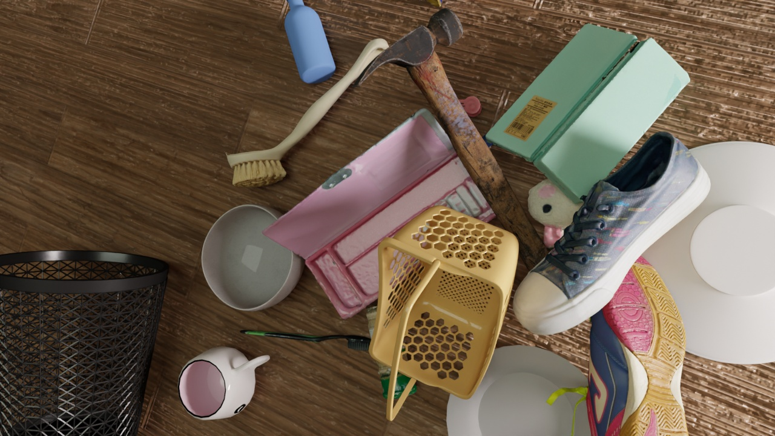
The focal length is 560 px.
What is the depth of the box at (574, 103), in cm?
59.4
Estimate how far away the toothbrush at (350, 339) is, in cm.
71.9
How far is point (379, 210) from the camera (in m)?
0.610
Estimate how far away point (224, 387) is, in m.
0.675
